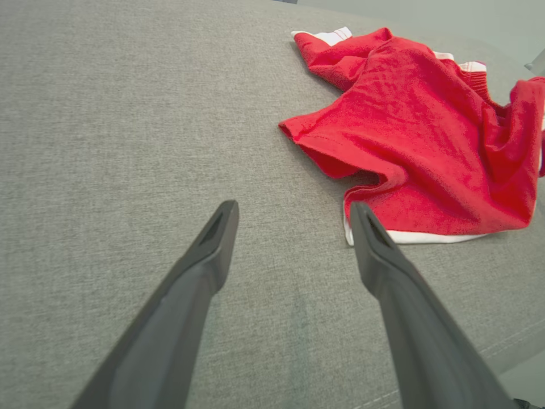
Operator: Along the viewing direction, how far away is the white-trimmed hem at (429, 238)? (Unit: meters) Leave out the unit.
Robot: 0.194
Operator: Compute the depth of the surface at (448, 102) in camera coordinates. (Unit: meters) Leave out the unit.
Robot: 0.228
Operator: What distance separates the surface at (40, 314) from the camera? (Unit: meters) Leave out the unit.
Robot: 0.127
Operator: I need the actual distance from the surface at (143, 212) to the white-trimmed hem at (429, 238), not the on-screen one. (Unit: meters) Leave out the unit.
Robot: 0.188
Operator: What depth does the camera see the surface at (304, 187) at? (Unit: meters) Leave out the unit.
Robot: 0.191
